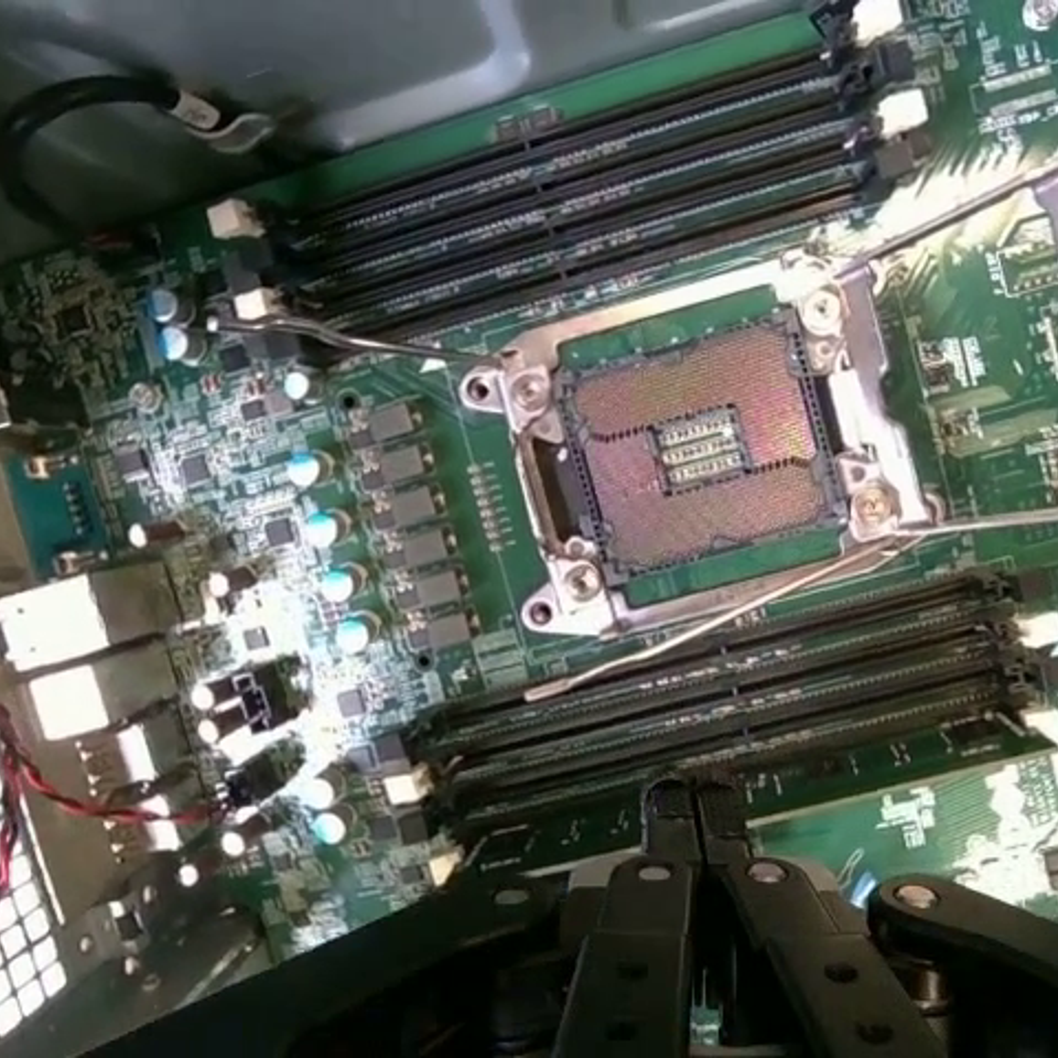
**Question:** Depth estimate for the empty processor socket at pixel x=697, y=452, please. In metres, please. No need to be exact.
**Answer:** 0.21 m

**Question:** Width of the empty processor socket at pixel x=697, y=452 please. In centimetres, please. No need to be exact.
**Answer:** 6 cm

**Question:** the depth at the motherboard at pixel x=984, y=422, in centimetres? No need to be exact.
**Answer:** 20 cm

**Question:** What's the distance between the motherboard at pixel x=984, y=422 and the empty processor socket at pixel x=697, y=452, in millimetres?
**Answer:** 67 mm

